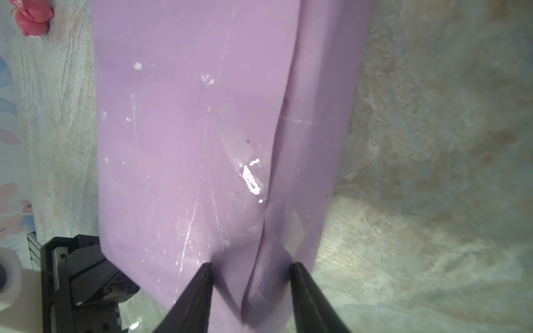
With respect to the fingers, the pink toy seen at 32,13 is located on the left.
In the wrist view, the vertical jog that puts the tool tip in line with the pink toy seen at 32,13 is 0.15 metres up.
Along where the gripper points, the separation between its tips and the pink toy seen at 32,13 is 0.26 metres.
